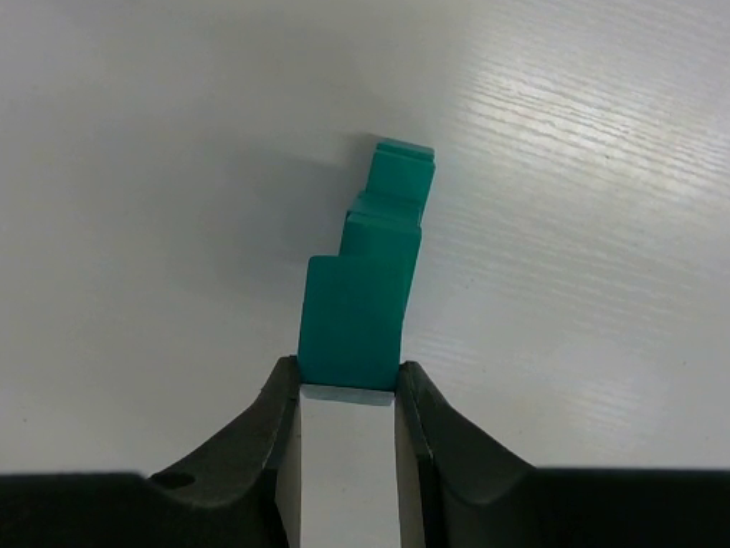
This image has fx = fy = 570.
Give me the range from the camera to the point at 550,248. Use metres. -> 0.265 m.
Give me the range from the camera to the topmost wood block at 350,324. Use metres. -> 0.143 m.
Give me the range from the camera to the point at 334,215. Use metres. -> 0.271 m.
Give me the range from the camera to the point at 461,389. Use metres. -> 0.293 m.
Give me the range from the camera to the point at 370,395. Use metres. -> 0.141 m.
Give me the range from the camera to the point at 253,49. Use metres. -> 0.252 m.
